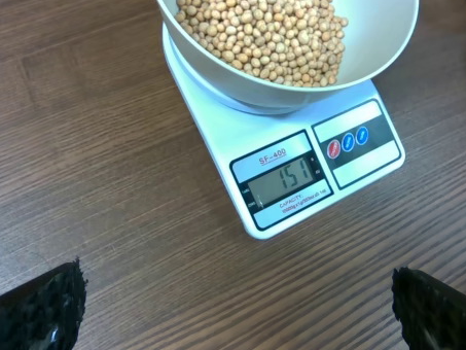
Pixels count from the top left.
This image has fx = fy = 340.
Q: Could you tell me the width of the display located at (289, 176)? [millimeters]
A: about 20 millimeters
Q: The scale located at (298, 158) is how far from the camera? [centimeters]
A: about 25 centimeters
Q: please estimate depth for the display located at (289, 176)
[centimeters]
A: about 25 centimeters
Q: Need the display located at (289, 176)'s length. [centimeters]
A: about 5 centimeters
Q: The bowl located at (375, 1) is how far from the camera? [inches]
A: about 9 inches
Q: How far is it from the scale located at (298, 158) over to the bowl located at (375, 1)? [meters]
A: about 0.12 meters
